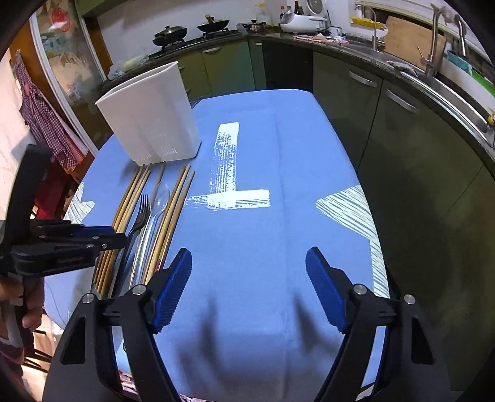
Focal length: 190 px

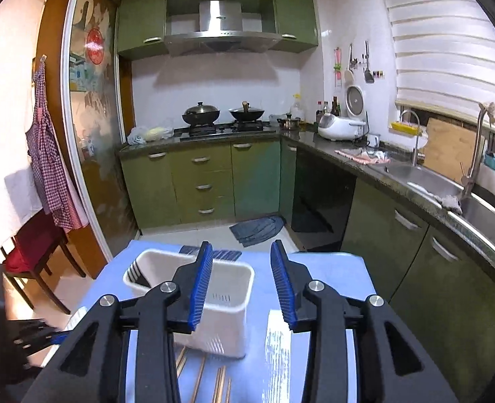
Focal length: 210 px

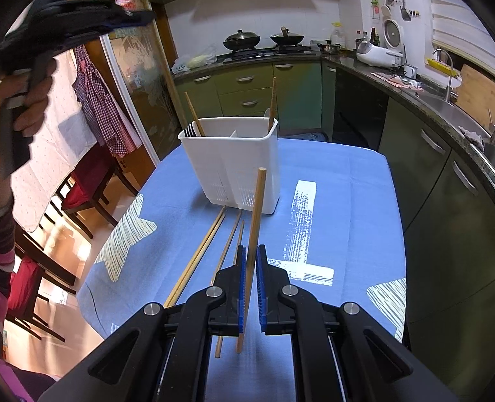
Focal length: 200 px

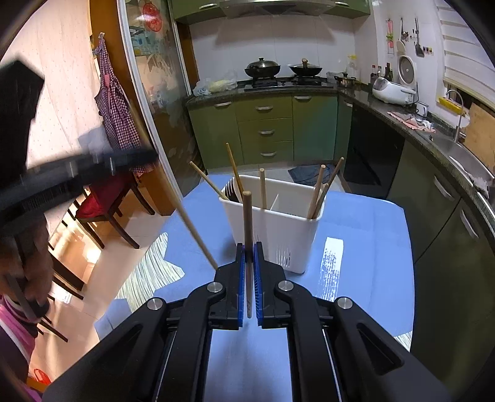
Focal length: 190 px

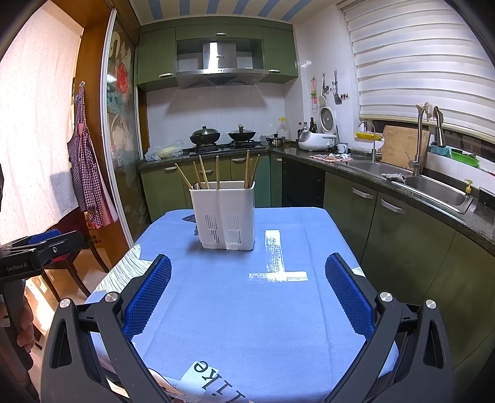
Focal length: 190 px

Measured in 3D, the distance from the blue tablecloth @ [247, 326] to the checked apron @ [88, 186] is 128.3 cm.
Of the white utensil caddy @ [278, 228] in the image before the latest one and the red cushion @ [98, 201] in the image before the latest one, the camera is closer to the white utensil caddy.
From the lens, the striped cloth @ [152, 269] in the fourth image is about 37.4 cm away.
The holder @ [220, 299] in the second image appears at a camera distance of 24.0 cm.
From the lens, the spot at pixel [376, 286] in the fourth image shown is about 26.9 cm away.
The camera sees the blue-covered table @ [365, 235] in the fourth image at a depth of 35.7 cm.
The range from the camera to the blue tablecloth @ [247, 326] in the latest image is 26.0 cm.
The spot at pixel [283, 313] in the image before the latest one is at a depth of 6.7 cm.
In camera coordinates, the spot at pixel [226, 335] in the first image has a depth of 15.4 cm.
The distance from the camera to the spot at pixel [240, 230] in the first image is 22.0 cm.
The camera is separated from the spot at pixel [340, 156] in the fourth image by 150.2 cm.
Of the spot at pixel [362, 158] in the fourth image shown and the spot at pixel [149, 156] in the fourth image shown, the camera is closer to the spot at pixel [149, 156] in the fourth image shown.
